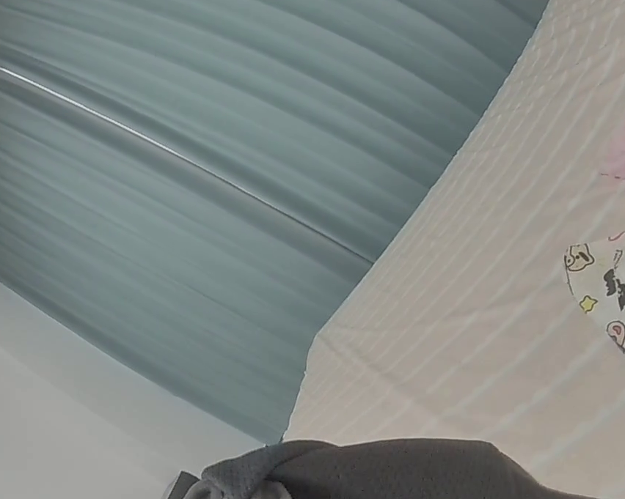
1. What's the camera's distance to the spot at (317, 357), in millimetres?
about 1425 millimetres
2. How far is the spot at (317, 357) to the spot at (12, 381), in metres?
about 2.29 metres
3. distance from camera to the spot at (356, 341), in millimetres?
about 1134 millimetres
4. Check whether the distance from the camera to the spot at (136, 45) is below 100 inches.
yep
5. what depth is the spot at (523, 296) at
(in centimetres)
about 56 centimetres
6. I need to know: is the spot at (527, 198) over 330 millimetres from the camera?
yep
